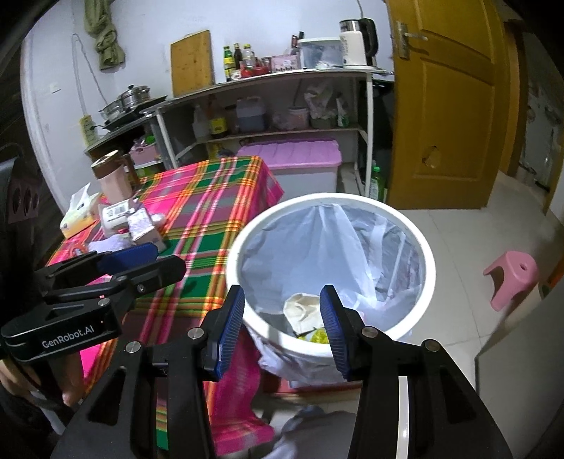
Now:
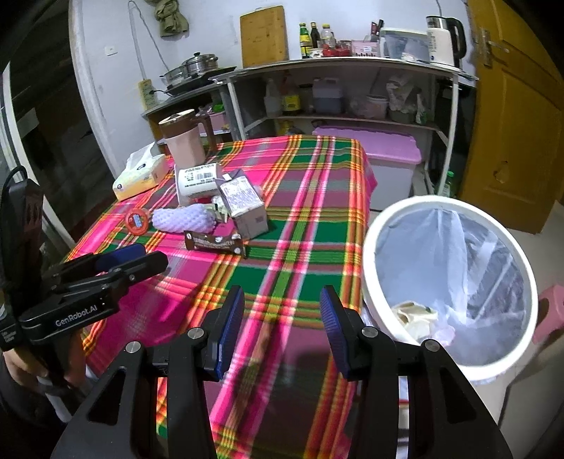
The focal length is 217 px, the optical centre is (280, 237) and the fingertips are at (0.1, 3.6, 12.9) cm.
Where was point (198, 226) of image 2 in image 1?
[117, 251]
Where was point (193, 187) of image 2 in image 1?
[113, 221]
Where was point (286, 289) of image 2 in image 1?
[172, 293]
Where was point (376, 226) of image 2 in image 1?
[245, 231]
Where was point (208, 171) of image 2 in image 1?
[122, 207]
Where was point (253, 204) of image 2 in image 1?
[147, 229]
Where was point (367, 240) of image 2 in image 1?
[235, 244]
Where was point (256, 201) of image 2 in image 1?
[148, 226]
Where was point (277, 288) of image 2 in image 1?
[166, 293]
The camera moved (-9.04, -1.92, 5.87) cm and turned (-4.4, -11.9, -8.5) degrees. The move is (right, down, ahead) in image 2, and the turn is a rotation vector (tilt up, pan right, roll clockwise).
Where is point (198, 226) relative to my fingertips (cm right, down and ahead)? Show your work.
Match in image 1: (117, 251)
Lens distortion: too large to triangulate
Depth ≈ 26.1 cm
Right of the camera ≈ -10.3 cm
Down from the camera ≈ -1.4 cm
From the fingertips = (right, down, depth) − fingertips = (-10.3, -1.4, 26.1) − (0.1, 3.6, 12.9) = (-10.4, -5.0, 13.2) cm
Would the fingertips close on that exact spot? no
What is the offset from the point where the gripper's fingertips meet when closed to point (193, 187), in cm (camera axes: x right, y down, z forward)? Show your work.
Match in image 1: (113, 221)
Lens distortion: too large to triangulate
Depth ≈ 27.8 cm
Right of the camera ≈ -12.0 cm
Down from the camera ≈ -6.9 cm
From the fingertips = (right, down, depth) − fingertips = (-12.0, -6.9, 27.8) − (0.1, 3.6, 12.9) = (-12.1, -10.5, 14.9) cm
Would the fingertips close on that exact spot? no
